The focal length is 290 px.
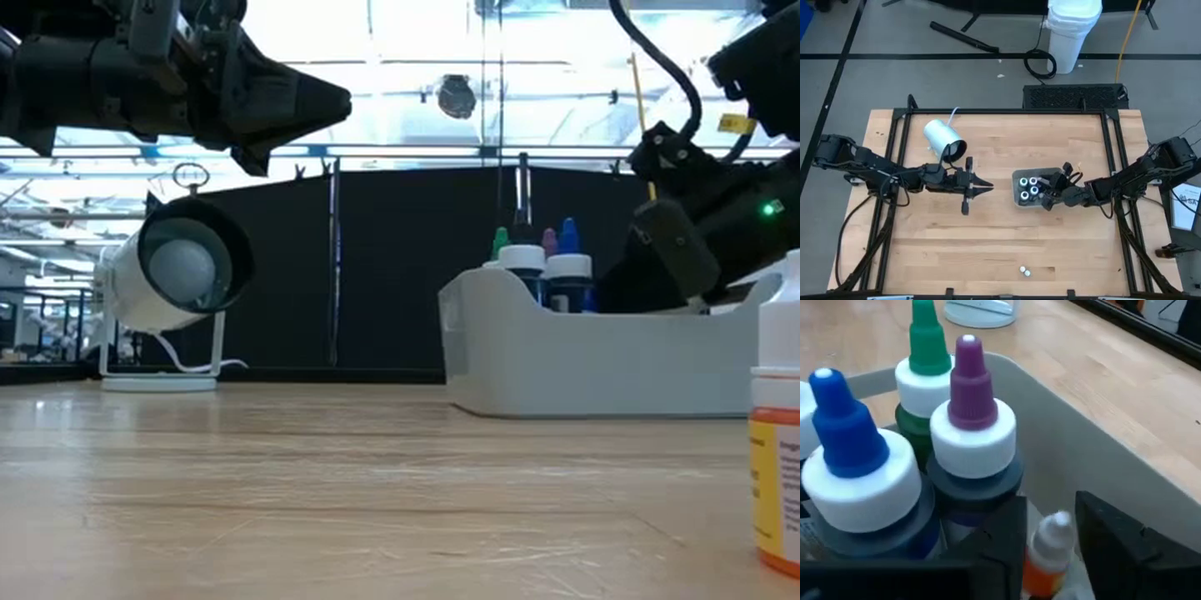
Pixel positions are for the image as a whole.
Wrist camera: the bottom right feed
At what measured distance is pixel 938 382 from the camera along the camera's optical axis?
106mm

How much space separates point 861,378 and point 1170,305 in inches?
156.66

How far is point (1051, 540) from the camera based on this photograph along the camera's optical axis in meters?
0.104

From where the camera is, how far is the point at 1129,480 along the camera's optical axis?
10.8cm

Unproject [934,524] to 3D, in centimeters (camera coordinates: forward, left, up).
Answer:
(9.5, 2.1, -2.4)

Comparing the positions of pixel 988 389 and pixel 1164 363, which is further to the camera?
pixel 1164 363

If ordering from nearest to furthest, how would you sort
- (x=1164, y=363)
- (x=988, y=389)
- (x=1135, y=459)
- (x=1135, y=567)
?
(x=1135, y=567) → (x=988, y=389) → (x=1135, y=459) → (x=1164, y=363)

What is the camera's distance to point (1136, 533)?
0.069m

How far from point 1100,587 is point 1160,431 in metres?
0.212

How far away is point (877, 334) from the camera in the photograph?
1.200 feet

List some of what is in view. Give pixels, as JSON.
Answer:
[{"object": "white cap", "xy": [1044, 557]}]

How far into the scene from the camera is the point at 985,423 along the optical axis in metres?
0.086

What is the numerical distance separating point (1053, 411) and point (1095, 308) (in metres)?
0.409

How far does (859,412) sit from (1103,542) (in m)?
0.071

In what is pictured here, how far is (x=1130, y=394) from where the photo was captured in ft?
0.953

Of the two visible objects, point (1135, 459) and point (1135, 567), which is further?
point (1135, 459)

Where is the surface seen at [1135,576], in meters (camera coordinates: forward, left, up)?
(0.060, -0.029, -0.027)

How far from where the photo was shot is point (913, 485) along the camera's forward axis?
84mm
